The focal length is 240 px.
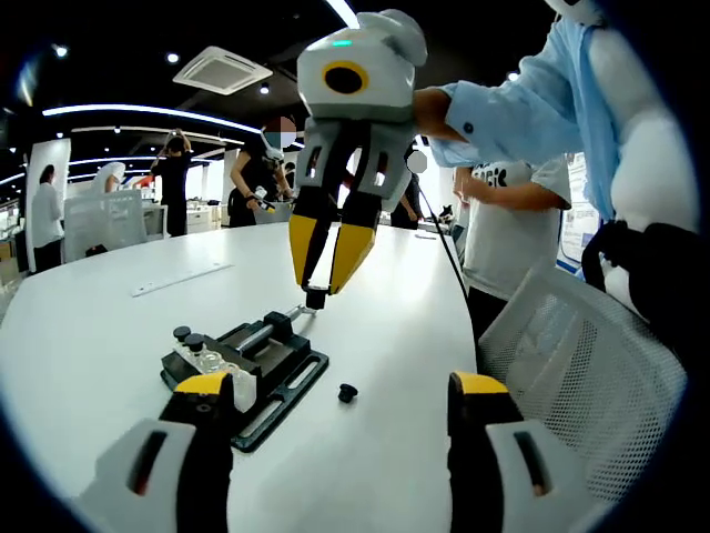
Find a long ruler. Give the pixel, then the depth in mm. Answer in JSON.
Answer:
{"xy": [179, 279], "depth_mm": 429}

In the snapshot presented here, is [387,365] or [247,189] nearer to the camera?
[387,365]

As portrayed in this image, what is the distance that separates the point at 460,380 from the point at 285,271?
0.520 metres

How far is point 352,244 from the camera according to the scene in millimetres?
144

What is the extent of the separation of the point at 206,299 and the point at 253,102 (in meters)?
4.524

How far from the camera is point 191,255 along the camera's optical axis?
2.015ft

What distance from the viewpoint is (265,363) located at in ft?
0.670

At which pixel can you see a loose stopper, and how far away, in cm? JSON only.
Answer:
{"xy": [347, 391], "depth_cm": 19.8}

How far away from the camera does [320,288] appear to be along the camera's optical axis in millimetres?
154

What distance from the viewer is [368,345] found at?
294 millimetres

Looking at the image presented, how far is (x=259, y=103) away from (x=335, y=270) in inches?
188.26

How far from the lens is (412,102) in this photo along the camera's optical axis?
12.2 centimetres

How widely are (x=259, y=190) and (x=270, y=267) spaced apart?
114.4cm

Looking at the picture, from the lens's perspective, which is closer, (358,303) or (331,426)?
(331,426)

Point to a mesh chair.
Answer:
(578, 344)

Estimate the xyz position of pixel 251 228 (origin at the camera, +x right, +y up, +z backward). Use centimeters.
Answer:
(-58.2, 25.4, -129.4)

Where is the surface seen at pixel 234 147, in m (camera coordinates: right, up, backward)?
(-3.152, 3.409, -5.249)

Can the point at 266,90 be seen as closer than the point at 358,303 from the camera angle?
No

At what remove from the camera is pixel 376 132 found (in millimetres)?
143

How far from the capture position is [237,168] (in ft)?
4.648
